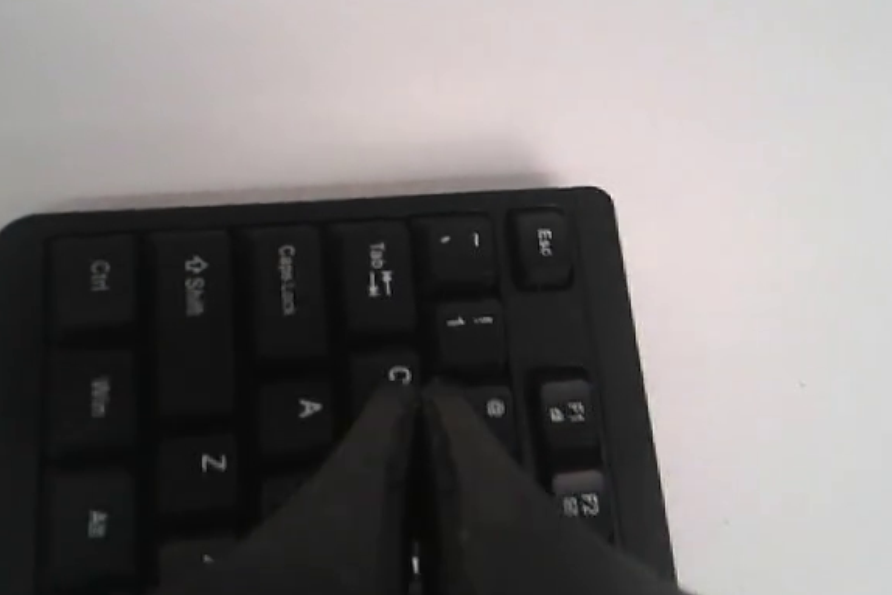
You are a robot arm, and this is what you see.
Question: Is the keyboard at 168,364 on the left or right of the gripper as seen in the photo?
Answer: Left.

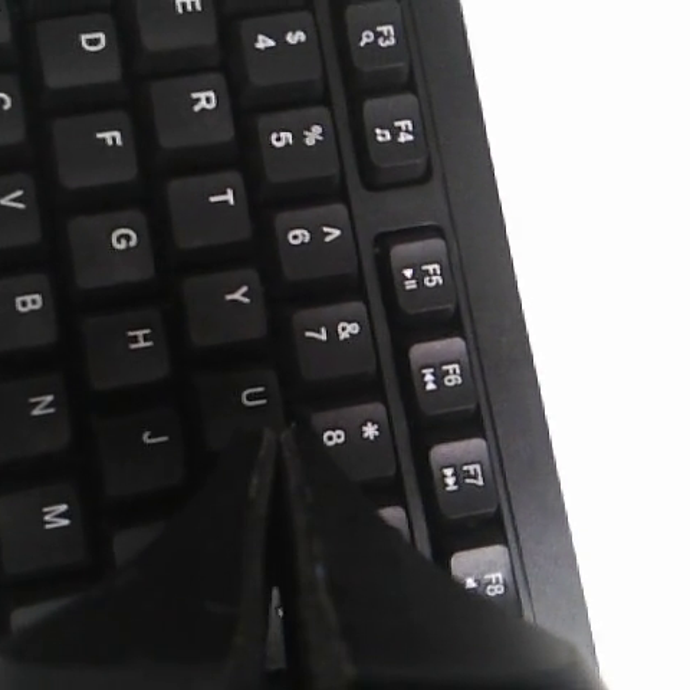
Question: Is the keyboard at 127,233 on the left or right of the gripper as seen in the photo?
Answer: Left.

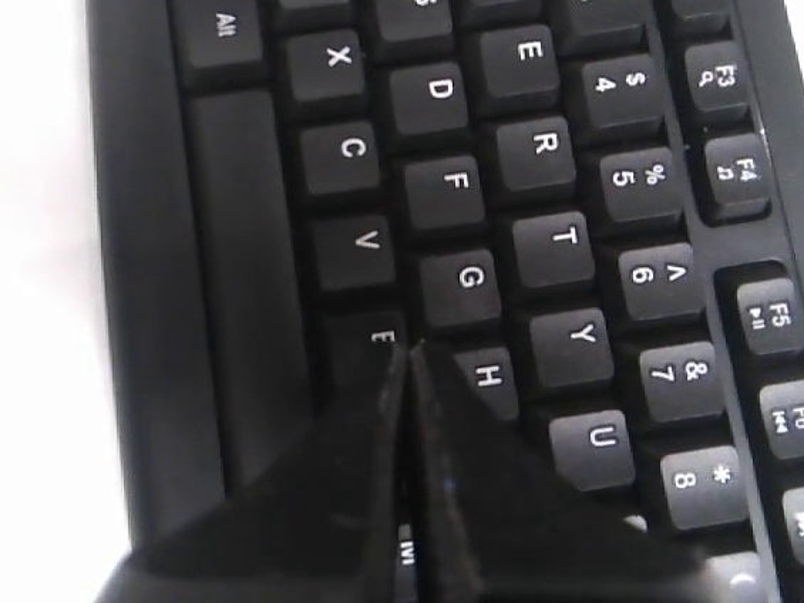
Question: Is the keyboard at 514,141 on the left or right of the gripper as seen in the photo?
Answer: Right.

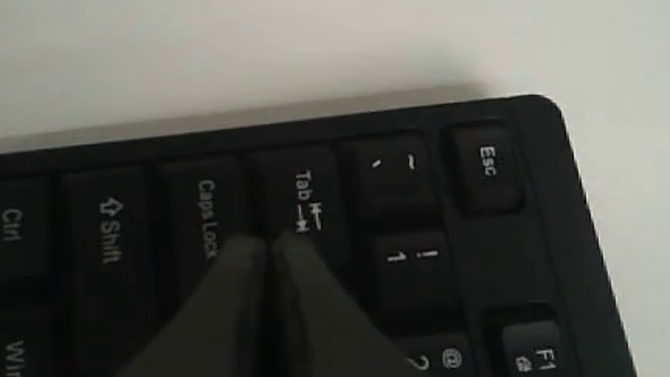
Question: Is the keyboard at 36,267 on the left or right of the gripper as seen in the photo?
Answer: Left.

